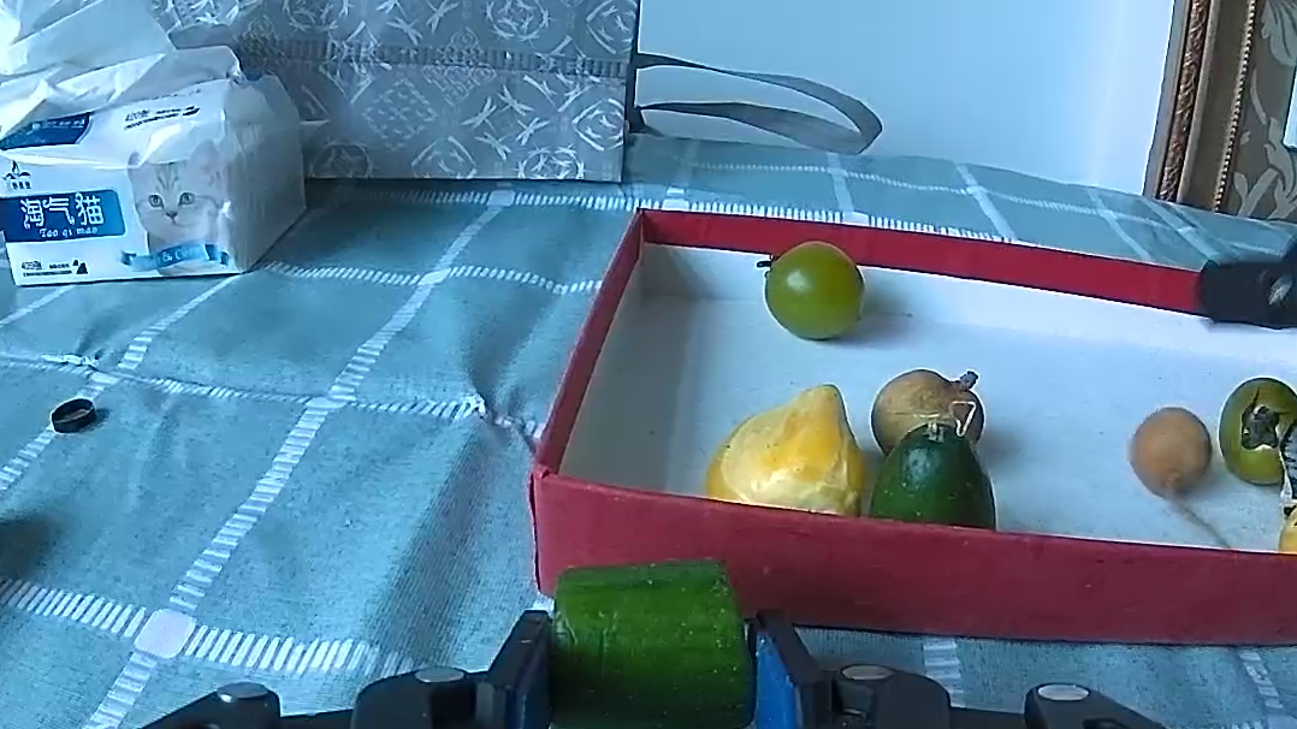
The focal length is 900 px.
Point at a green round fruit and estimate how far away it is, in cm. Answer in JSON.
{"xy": [816, 290], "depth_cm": 31.0}
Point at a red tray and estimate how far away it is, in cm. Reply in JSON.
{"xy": [1024, 579], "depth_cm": 18.3}
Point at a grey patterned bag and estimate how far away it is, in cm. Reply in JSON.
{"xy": [446, 67], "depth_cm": 45.0}
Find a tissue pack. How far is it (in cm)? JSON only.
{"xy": [146, 194], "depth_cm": 33.1}
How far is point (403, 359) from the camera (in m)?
0.30
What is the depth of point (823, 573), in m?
0.19
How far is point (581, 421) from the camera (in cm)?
26.2
